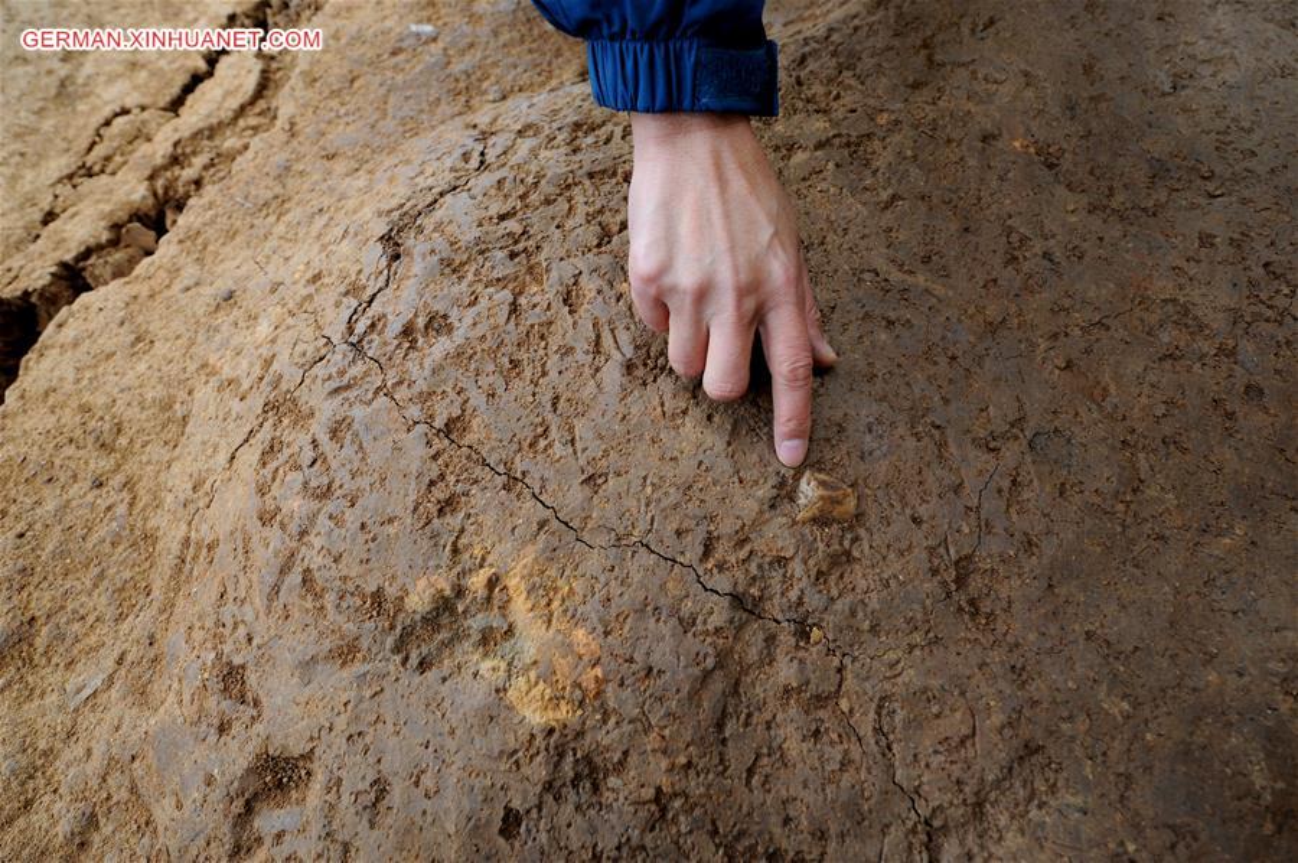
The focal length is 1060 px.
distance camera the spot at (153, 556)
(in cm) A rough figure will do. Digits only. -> 68
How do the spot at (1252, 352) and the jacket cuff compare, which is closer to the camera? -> jacket cuff
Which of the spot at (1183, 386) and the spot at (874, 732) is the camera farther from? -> spot at (1183, 386)
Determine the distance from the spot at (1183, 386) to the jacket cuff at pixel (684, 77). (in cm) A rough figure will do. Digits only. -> 33
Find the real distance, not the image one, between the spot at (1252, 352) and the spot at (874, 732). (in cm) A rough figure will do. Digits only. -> 32
